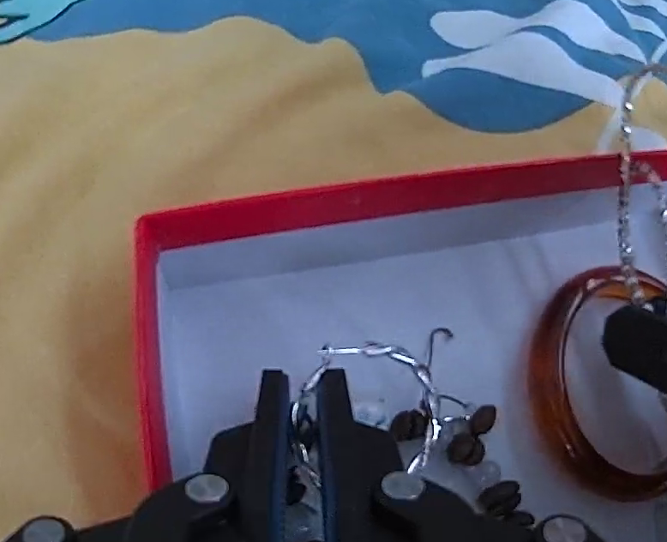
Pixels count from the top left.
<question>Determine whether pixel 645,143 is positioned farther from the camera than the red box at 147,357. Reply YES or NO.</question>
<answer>YES</answer>
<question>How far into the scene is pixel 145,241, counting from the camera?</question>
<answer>11.2cm</answer>
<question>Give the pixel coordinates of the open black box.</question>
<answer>not in the image</answer>
